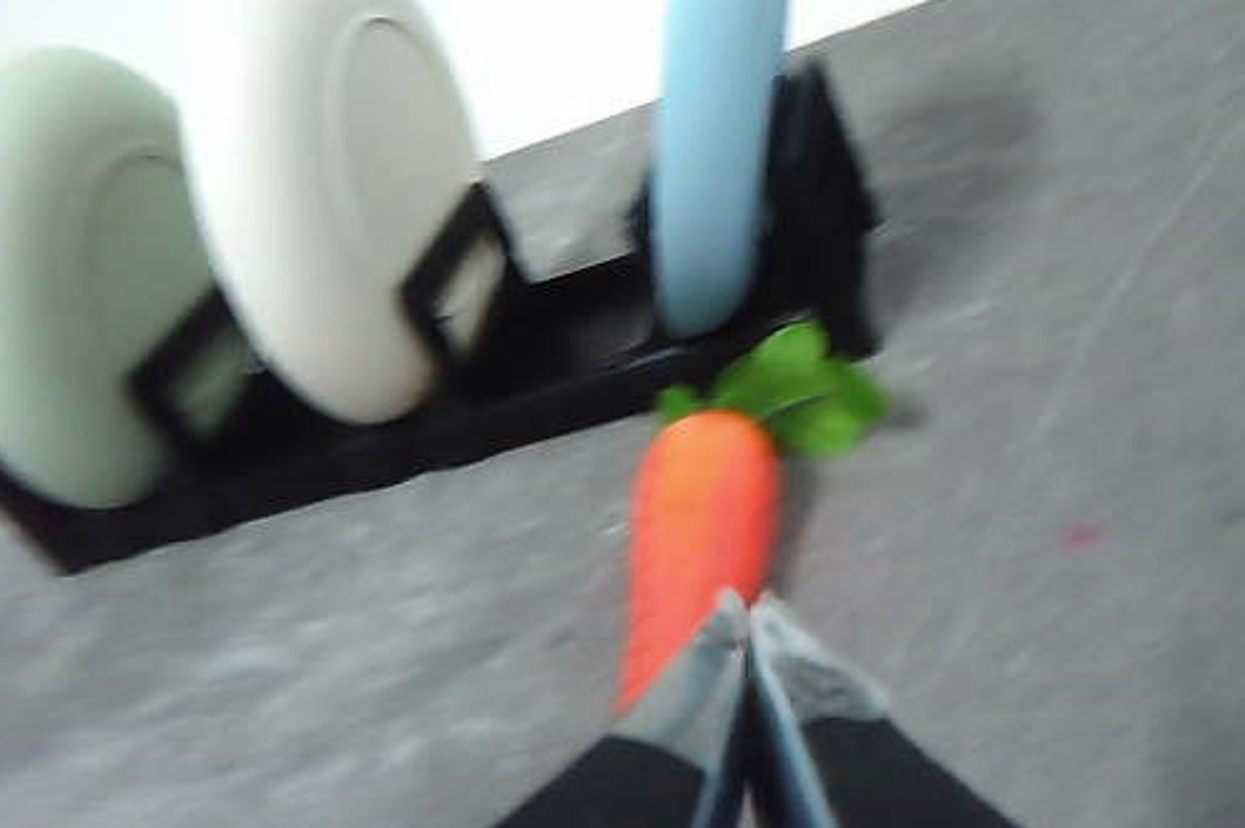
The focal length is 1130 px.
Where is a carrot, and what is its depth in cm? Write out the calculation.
Pixel: (706, 505)
Edge pixels: (643, 464), (769, 551)
Span in pixels = sqrt((769 - 643)^2 + (551 - 464)^2) = 153 px
True span ≈ 4.6 cm
Depth = focal length * true span / span in pixels = 1130 * 4.6 / 153 = 34.0 cm
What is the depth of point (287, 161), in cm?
36.1
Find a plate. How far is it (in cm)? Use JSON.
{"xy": [332, 151], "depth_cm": 37.7}
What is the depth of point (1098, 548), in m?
0.29
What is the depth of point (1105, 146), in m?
0.47
